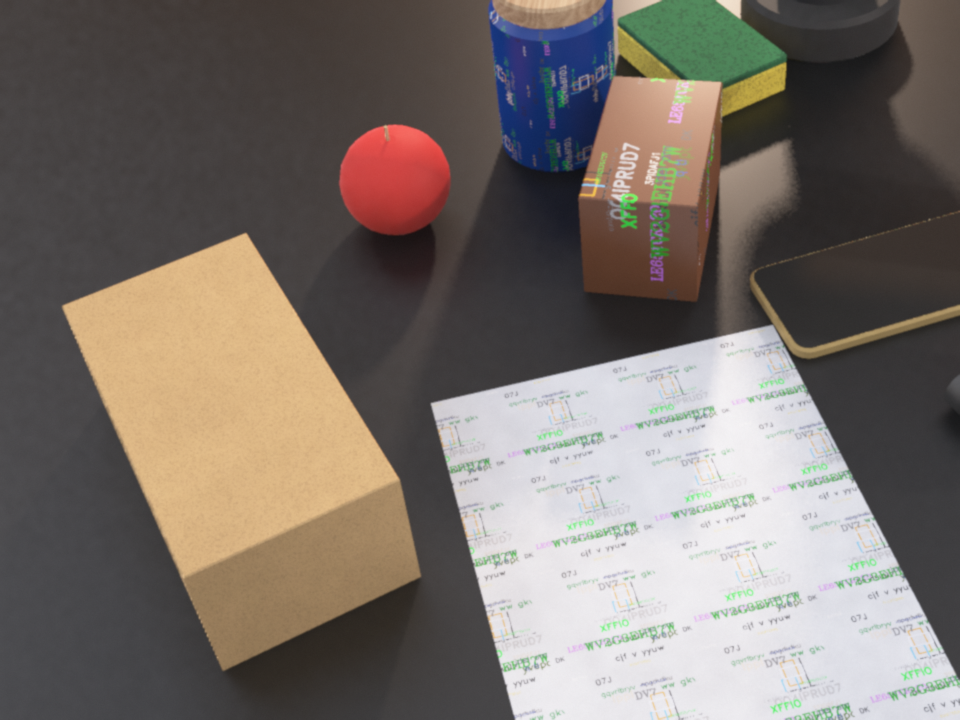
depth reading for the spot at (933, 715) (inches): 26.6
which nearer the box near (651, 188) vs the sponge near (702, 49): box
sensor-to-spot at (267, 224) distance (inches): 38.2
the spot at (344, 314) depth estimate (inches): 35.5
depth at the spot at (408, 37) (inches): 43.6
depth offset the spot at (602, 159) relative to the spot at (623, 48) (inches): -7.6
